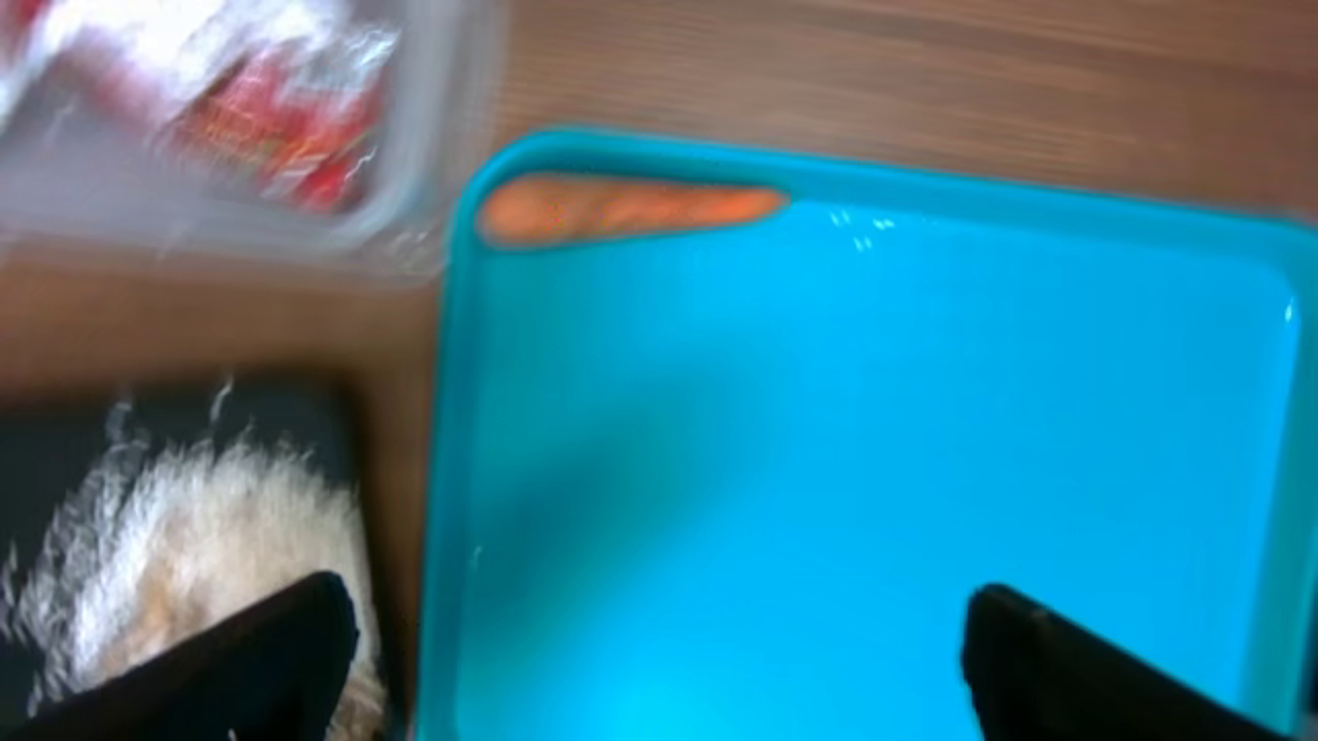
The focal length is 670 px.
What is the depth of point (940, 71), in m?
0.295
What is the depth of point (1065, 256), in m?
0.307
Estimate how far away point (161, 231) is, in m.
0.265
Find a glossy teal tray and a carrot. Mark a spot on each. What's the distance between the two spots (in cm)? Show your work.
Glossy teal tray: pixel (927, 390), depth: about 30.6 cm
Carrot: pixel (550, 208), depth: about 25.5 cm
Gap in the image plane: about 17.8 cm
Depth gap = 30.6 - 25.5 = 5.1 cm
Total distance = sqrt(gap in the image plane^2 + depth gap^2) = sqrt(17.8^2 + 5.1^2) = 18.5 cm
